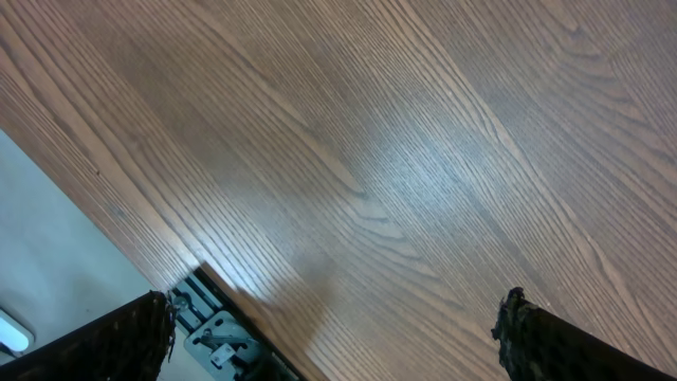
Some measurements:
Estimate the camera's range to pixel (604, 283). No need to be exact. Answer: 40 cm
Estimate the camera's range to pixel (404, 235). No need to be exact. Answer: 39 cm
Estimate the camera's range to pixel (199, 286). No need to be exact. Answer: 39 cm
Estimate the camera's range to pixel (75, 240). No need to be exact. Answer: 40 cm
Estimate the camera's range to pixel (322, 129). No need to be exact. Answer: 38 cm
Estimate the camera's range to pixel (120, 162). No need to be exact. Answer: 39 cm
